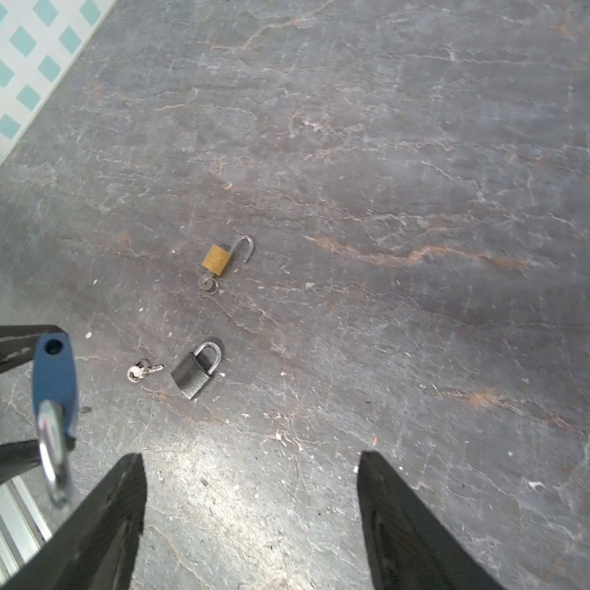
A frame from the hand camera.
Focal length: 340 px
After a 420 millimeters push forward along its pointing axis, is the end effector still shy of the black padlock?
No.
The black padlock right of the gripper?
No.
